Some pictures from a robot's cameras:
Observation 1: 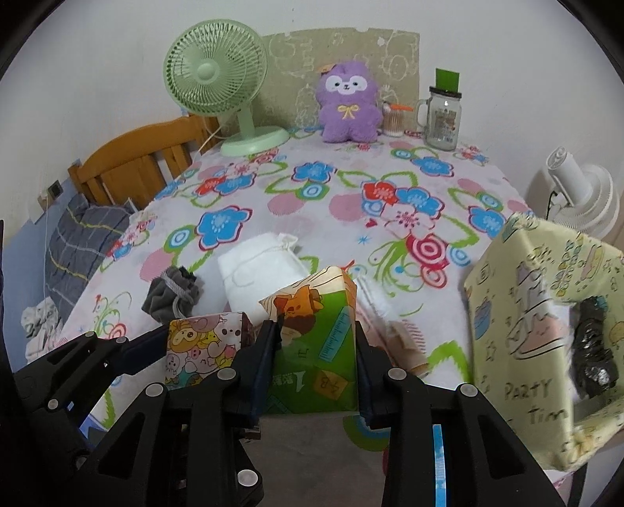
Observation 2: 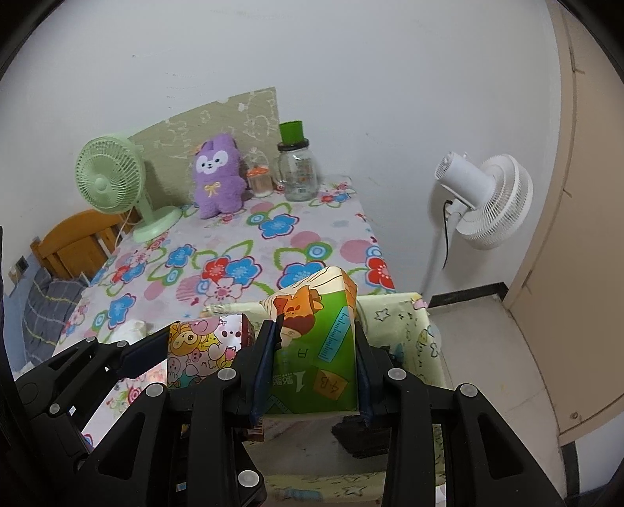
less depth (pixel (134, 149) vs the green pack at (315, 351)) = The green pack at (315, 351).
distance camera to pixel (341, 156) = 25.1 inches.
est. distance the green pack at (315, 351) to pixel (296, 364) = 0.4 inches.
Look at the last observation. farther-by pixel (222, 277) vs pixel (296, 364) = 11.7 inches.
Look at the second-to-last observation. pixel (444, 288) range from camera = 8.0 inches.
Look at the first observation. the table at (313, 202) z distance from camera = 12.6 inches.
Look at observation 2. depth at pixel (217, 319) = 4.8 inches.
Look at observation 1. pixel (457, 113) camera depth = 14.8 inches.
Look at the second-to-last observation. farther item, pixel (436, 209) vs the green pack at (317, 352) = Pixel (436, 209).
